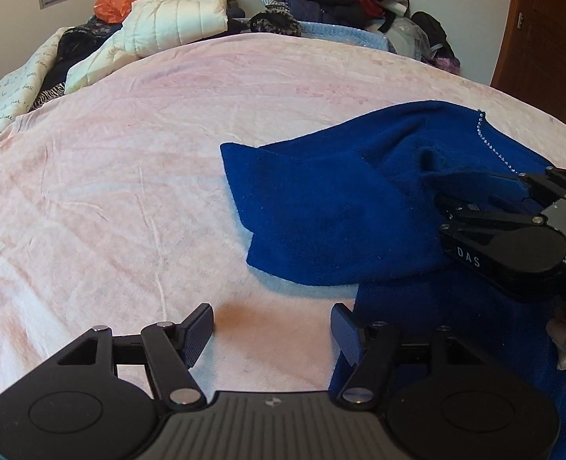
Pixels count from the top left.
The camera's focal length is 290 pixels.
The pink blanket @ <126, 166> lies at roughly 25.3 centimeters from the camera.
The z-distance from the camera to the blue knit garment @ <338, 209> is 19.1 centimeters.
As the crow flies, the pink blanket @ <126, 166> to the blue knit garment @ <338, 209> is 20.4 centimeters.
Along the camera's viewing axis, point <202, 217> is 21.5 centimeters out.
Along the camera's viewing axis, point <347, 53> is 57.3 centimeters out.
